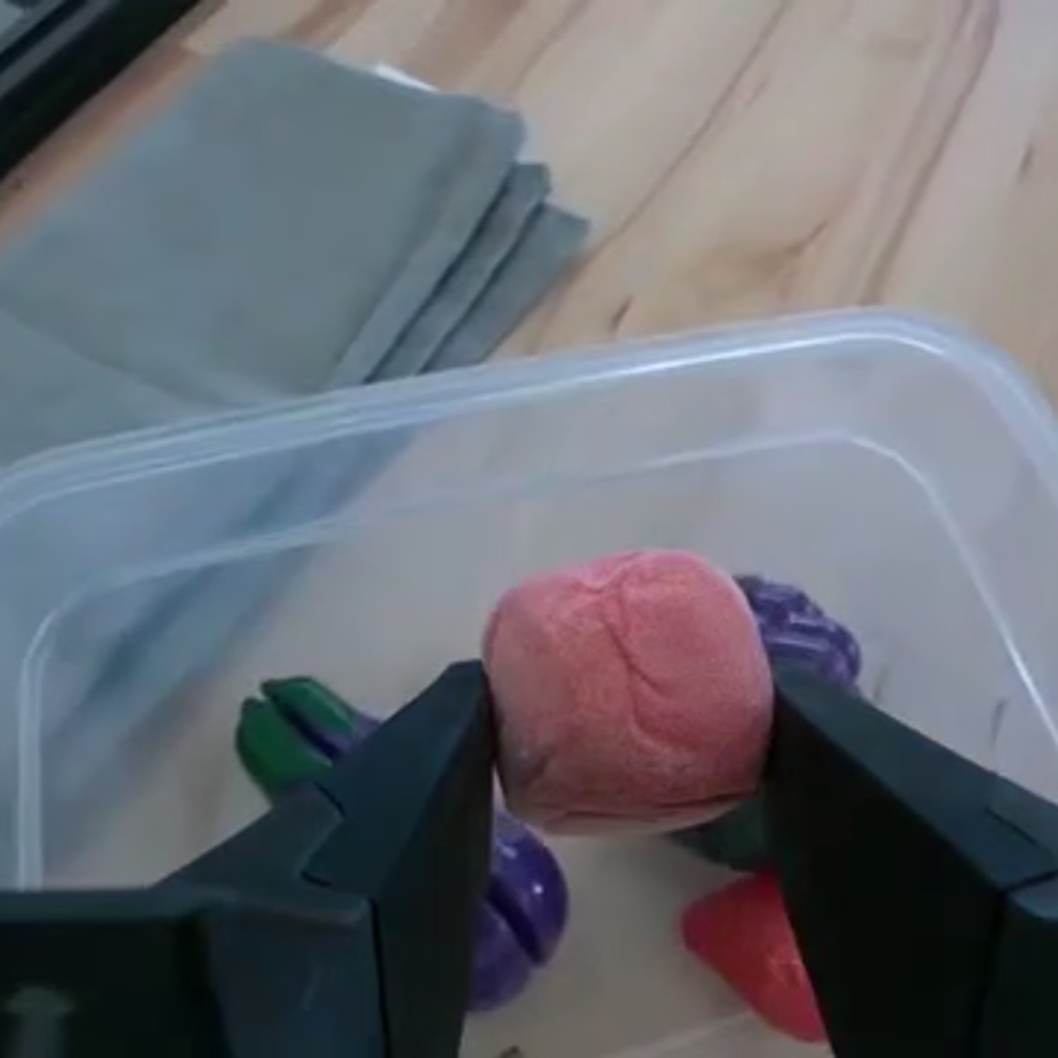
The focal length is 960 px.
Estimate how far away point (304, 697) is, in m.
0.188
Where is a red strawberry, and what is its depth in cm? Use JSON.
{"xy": [739, 936], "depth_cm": 17.3}
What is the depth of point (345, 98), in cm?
27.8
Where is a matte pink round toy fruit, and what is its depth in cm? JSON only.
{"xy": [621, 645], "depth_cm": 9.6}
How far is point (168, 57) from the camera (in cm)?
31.1
